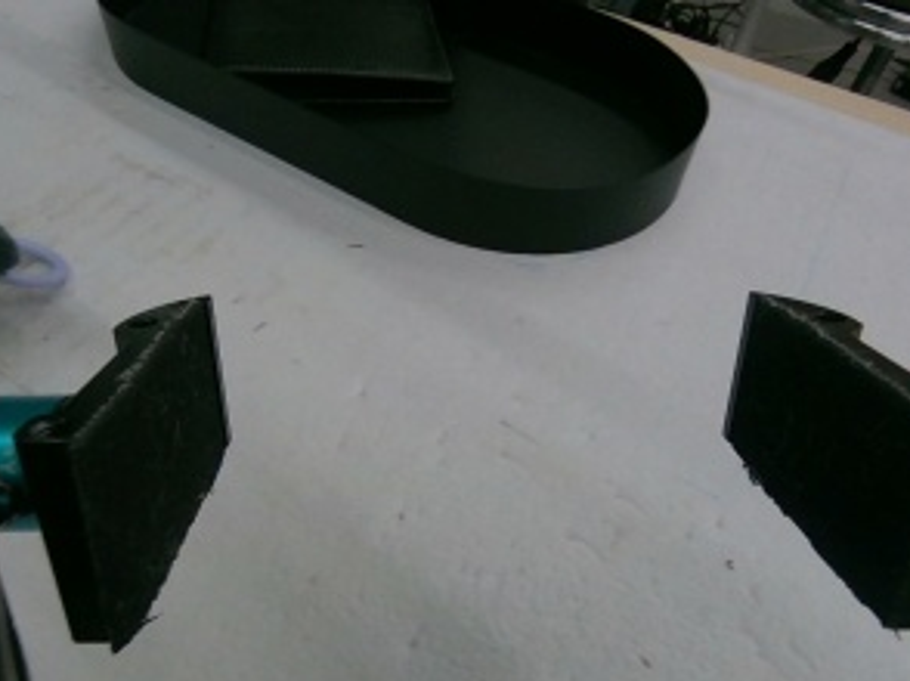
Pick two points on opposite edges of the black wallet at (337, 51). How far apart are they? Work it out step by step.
Physical span ≈ 10.9 cm
Edges: (205, 51), (444, 51)
Span in pixels = 444 - 205 = 239 px
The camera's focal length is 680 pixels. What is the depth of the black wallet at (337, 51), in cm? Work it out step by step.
Distance from the camera = focal length · physical span / span in pixels = 680 · 10.9 / 239 = 31.0 cm
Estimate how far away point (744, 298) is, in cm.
24.2
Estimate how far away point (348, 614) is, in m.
0.162
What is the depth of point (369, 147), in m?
0.242
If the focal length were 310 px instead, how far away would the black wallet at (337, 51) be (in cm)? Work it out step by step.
Distance from the camera = focal length · physical span / span in pixels = 310 · 10.9 / 239 = 14.1 cm
